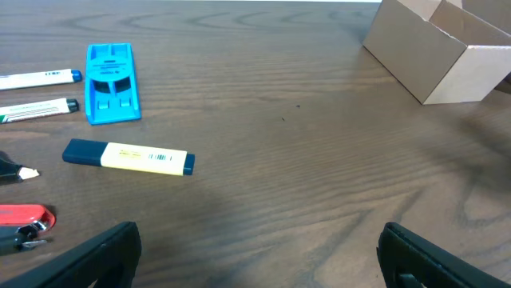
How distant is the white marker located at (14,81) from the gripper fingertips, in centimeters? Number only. 35.1
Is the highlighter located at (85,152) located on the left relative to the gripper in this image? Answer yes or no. Yes
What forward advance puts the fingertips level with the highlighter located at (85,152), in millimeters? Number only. 137
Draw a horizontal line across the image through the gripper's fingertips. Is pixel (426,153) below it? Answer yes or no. No
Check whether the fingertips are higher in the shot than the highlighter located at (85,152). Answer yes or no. No
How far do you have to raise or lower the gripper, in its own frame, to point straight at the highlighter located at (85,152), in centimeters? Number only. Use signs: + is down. 3.8
